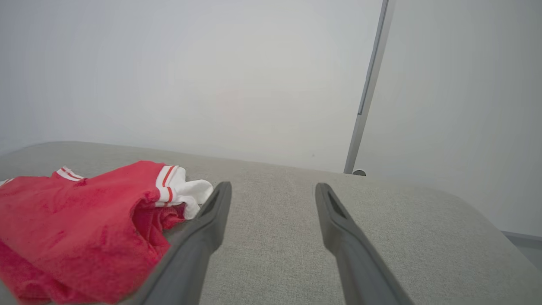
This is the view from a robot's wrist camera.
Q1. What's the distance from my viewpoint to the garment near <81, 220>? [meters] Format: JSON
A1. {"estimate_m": 0.213}

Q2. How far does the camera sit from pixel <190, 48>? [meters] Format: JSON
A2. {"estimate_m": 0.568}

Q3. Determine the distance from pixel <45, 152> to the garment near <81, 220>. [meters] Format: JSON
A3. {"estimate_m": 0.433}

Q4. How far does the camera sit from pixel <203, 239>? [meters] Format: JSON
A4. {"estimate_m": 0.076}

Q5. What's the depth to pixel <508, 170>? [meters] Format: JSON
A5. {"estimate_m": 0.586}

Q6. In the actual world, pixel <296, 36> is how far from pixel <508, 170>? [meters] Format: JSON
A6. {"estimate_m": 0.715}

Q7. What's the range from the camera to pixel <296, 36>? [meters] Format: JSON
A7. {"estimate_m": 0.526}

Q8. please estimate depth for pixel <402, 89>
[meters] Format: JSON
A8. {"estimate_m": 0.545}

